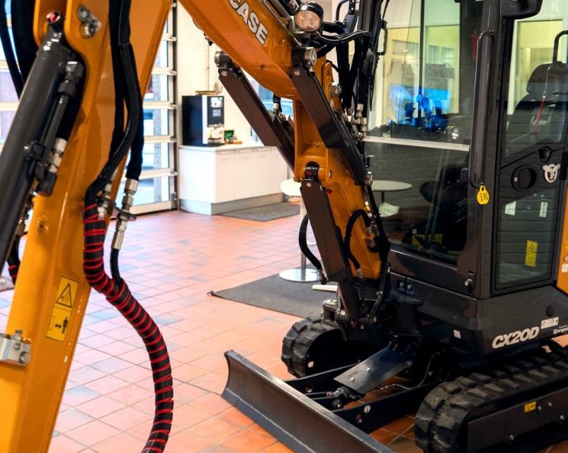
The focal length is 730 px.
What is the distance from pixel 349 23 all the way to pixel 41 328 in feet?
8.15

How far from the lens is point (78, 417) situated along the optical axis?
154 inches

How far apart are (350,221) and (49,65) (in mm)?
1921

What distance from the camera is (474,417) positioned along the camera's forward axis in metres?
3.29

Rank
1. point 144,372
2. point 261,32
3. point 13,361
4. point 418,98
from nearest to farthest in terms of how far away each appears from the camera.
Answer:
point 13,361 → point 261,32 → point 418,98 → point 144,372

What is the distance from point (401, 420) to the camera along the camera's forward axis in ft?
12.8

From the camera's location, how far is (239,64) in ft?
9.50

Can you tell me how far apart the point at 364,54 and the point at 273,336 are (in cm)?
232

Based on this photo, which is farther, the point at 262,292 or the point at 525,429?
the point at 262,292

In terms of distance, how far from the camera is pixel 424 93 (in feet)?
12.2

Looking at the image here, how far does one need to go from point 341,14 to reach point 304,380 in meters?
6.46

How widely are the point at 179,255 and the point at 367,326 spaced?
4.35 meters

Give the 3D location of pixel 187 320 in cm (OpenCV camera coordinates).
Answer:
(-72, 70, 550)

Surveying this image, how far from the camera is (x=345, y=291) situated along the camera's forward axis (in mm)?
3523

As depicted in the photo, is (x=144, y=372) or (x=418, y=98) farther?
(x=144, y=372)

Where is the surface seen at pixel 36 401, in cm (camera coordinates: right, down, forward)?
(-63, 44, 188)

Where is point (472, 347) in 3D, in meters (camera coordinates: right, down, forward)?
(0.89, 0.57, 3.44)

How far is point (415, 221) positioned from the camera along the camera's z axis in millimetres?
3791

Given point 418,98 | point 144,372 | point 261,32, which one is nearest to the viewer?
point 261,32

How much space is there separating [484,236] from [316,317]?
4.28ft

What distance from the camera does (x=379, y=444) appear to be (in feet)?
10.0

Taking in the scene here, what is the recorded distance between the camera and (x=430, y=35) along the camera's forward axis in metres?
3.68

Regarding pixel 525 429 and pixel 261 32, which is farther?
pixel 525 429
